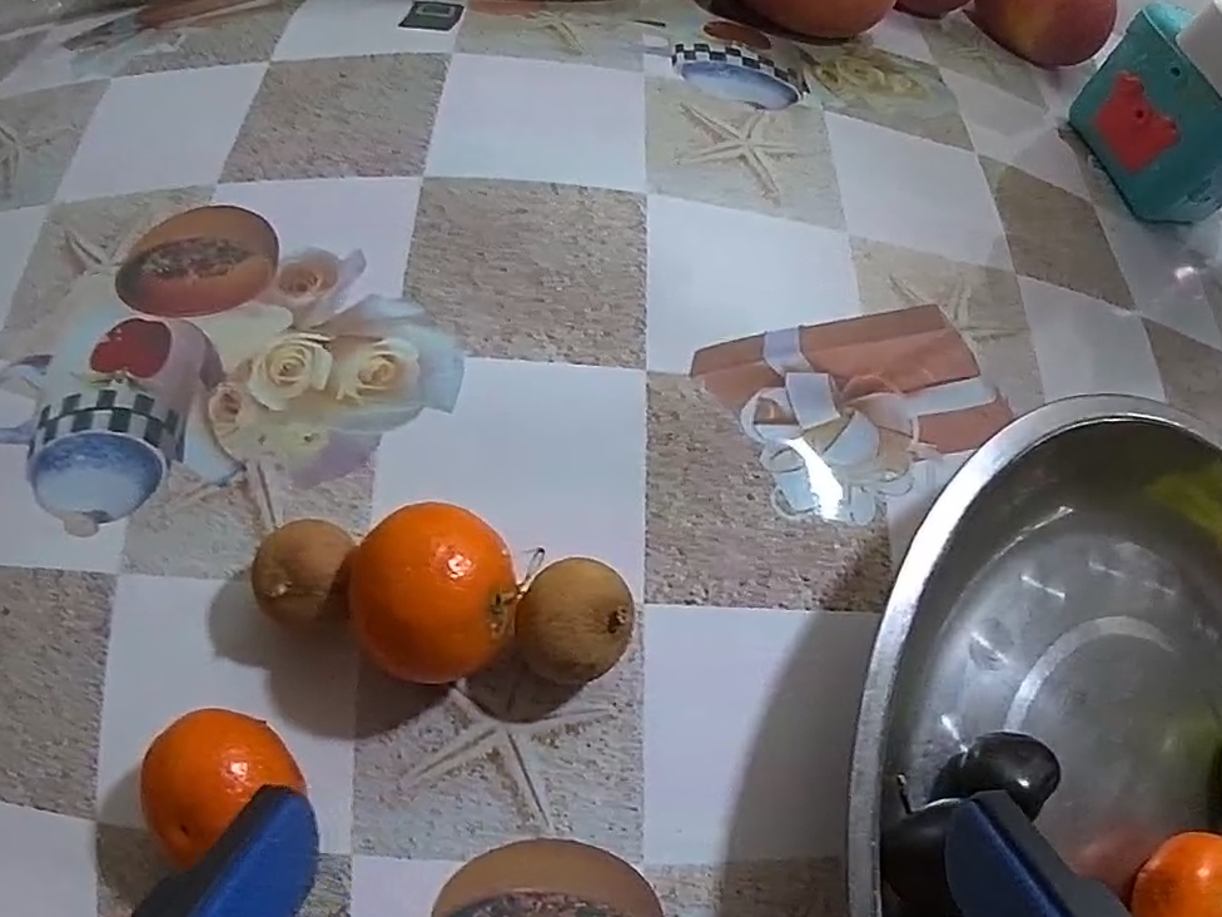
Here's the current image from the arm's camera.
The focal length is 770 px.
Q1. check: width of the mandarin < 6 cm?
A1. Yes.

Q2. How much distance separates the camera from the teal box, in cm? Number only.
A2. 22.4

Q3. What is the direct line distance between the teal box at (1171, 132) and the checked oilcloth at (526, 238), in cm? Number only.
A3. 27.5

